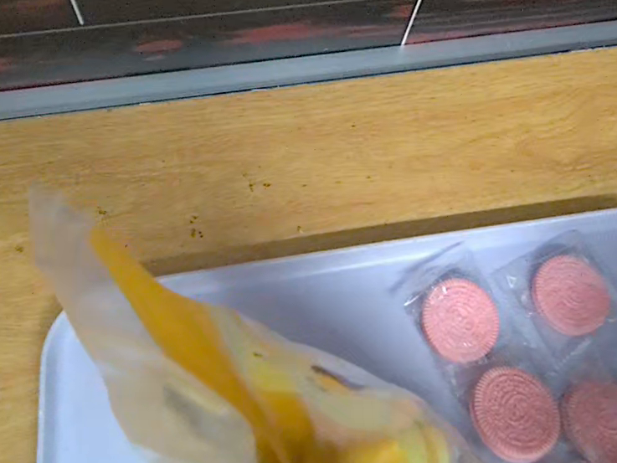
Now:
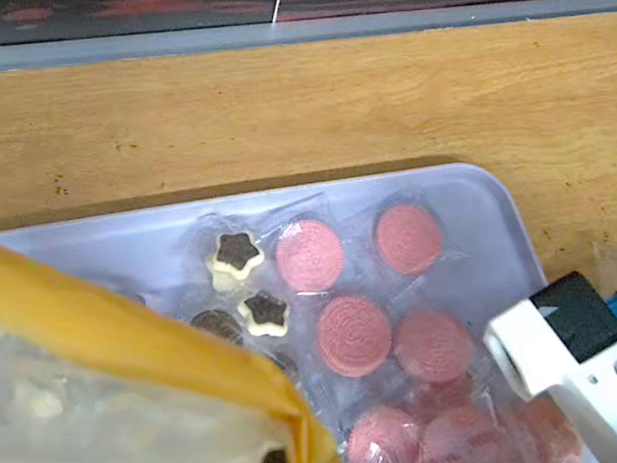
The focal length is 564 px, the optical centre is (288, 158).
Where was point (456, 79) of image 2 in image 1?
[614, 108]
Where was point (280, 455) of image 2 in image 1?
on the gripper
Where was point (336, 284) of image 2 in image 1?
[492, 349]
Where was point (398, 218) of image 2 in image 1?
[558, 270]
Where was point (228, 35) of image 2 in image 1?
[357, 61]
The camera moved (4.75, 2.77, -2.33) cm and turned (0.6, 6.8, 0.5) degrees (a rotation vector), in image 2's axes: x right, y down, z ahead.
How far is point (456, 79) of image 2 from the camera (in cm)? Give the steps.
Match in image 1: (614, 108)
Lens distortion: small
Corrected for the turn = (614, 108) rotated by (-0.6, -6.8, -0.5) degrees = (529, 114)
Parallax in x = 529 - 456 = 73 px
Pixels from centre = 529 - 288 = 241 px
Depth = (focal length * move right - pixels from centre * move ahead) / parallax = (564 * 4.75 - 241 * (-2.33)) / 73 = (2679 - (-561.53)) / 73 = 3240.53 / 73 = 44.4 cm
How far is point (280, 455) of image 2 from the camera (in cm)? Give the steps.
Match in image 1: it moves with the camera, so can't triangulate
Depth by eye: about 9.0 cm
